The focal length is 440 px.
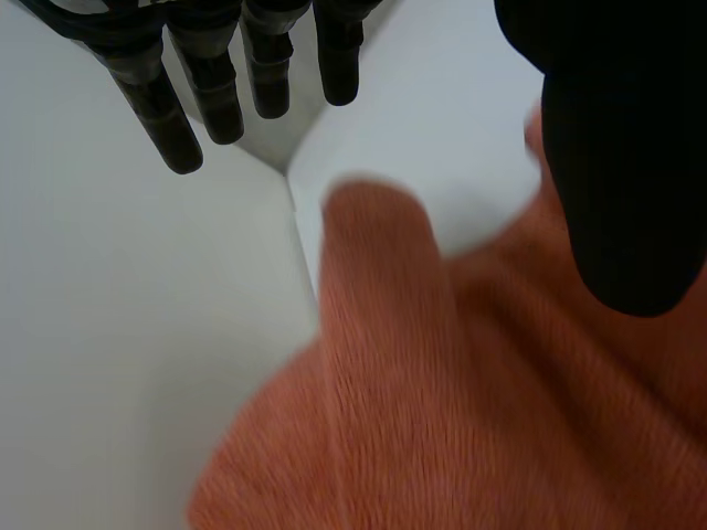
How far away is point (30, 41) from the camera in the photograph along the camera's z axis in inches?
17.59

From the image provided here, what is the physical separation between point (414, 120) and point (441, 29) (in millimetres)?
125

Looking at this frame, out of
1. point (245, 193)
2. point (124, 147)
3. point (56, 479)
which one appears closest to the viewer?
point (56, 479)

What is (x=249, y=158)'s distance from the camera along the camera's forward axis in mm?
622

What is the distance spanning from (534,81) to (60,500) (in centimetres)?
33.5

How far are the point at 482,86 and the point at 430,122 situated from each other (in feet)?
0.17

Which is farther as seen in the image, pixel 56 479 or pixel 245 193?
pixel 245 193

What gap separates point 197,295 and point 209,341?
0.04m

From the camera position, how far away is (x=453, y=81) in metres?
0.37

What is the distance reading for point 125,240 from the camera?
304 millimetres

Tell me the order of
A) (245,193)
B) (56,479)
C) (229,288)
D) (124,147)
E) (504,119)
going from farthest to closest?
(245,193) → (124,147) → (229,288) → (504,119) → (56,479)

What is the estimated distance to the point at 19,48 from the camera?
1.378 ft

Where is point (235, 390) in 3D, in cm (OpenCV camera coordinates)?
(-7.3, 7.5, 26.5)

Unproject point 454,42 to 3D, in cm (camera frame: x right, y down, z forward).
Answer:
(9.3, -21.0, 39.9)

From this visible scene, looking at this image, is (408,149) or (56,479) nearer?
(56,479)

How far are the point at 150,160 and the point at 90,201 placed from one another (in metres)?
0.12

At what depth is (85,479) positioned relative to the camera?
0.597 feet

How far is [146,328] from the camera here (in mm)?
259

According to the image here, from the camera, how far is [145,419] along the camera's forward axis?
0.22m

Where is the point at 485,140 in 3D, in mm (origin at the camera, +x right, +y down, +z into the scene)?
(88, -86, 292)

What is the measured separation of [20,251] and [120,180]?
5.17 inches

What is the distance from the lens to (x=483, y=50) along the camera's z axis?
35.0 centimetres

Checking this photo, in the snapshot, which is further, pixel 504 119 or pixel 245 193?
pixel 245 193
